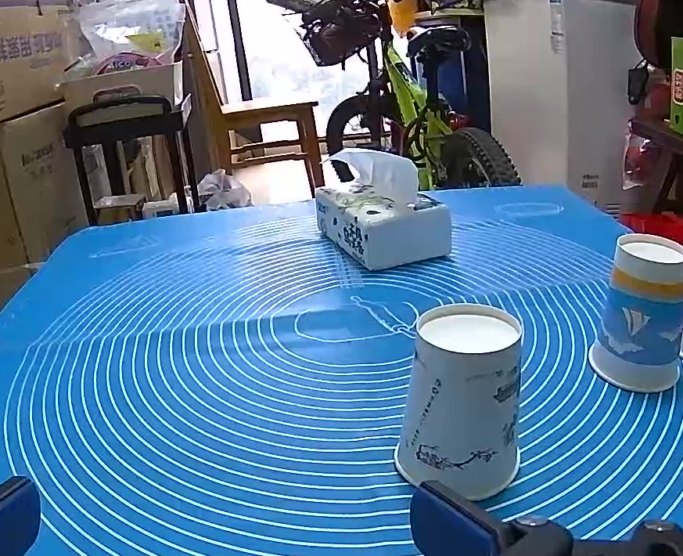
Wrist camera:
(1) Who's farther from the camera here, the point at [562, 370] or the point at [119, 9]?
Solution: the point at [119, 9]
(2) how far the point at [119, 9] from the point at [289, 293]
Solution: about 0.693 metres
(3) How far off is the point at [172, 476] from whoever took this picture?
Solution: about 0.276 metres
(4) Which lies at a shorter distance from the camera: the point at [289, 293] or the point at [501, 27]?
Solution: the point at [289, 293]
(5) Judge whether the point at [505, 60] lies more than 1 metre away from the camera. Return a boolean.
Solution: true
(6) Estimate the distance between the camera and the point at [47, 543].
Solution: about 0.229 metres
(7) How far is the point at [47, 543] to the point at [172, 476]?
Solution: about 0.074 metres
